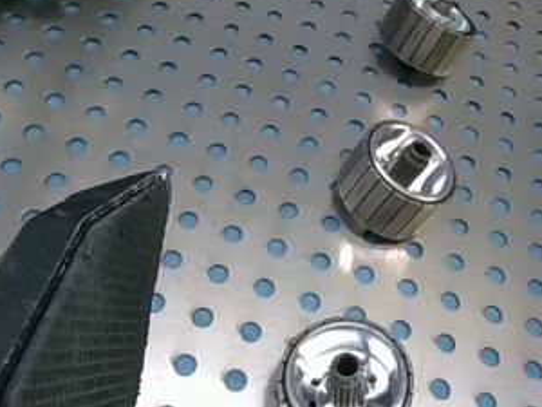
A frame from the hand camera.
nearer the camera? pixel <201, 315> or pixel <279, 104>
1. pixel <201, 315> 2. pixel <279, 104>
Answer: 1
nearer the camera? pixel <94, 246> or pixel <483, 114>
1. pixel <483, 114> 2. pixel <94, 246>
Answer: 2
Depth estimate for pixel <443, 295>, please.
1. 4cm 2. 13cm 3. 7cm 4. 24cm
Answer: 4
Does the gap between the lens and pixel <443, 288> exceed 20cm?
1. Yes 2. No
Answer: 1
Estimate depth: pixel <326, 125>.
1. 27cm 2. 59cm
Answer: 1
